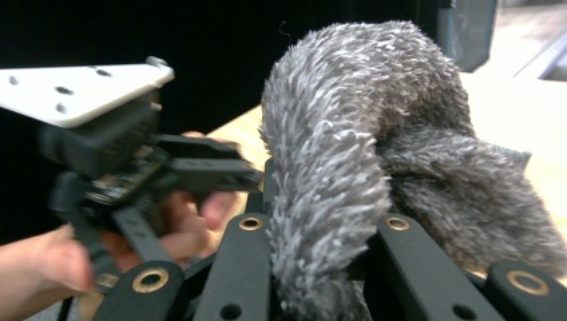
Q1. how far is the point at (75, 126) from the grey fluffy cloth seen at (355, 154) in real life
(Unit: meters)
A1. about 0.121 m

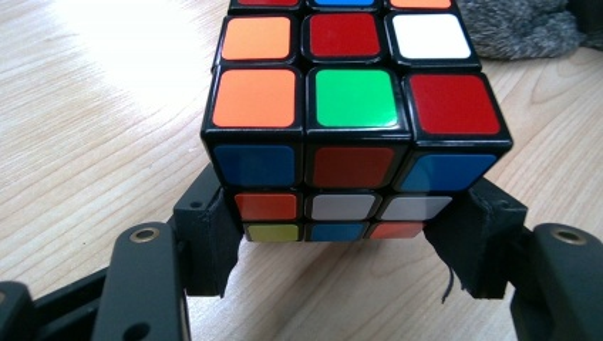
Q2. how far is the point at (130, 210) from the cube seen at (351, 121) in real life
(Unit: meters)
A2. about 0.112 m

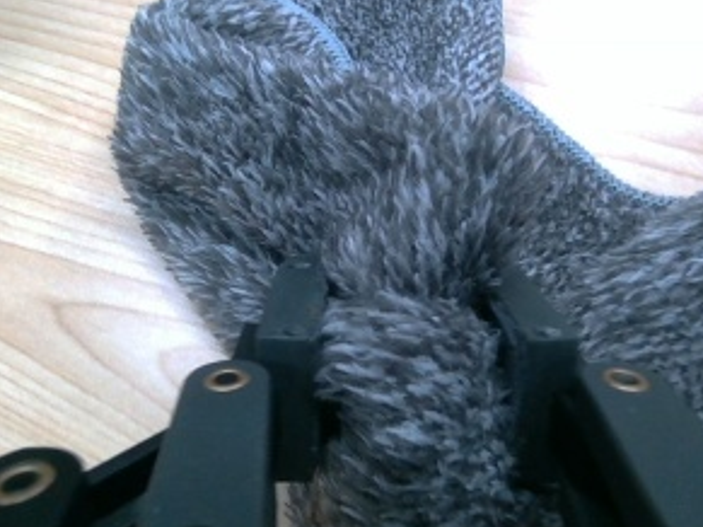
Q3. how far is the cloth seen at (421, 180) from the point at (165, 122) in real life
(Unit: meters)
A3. about 0.060 m

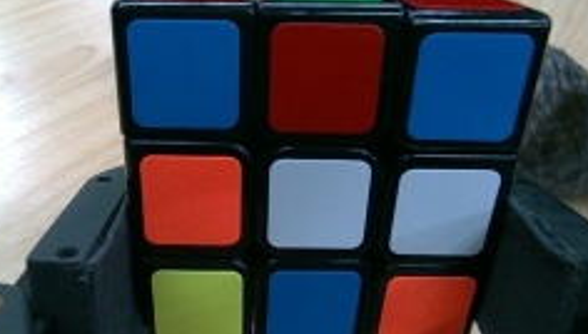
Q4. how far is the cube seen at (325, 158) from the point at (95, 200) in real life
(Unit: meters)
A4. about 0.037 m

